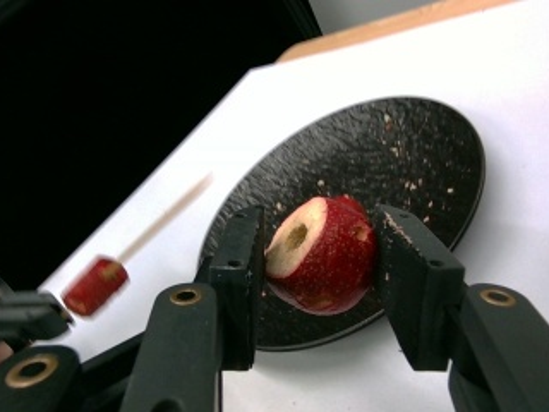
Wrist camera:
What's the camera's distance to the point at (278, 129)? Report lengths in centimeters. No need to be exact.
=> 42 centimeters.
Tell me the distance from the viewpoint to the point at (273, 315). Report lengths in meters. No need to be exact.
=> 0.22 meters.
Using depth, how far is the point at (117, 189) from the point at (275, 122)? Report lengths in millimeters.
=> 718 millimeters.
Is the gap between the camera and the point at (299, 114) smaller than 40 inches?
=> Yes.
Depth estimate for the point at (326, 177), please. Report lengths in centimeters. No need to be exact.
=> 28 centimeters.
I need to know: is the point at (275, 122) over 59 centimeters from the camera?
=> No.
